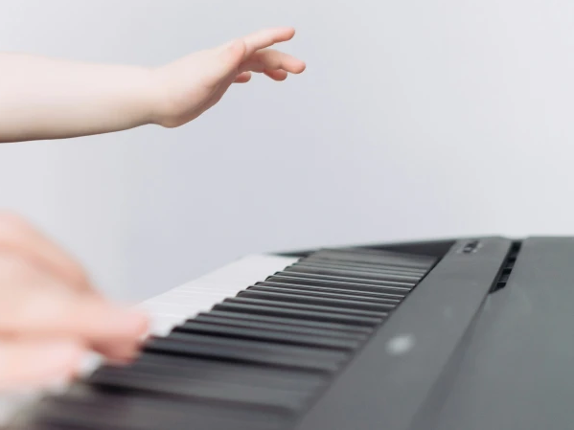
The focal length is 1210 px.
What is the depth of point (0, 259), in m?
0.442
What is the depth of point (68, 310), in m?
0.431
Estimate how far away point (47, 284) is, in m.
0.439
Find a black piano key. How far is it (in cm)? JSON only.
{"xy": [199, 388], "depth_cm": 50.3}
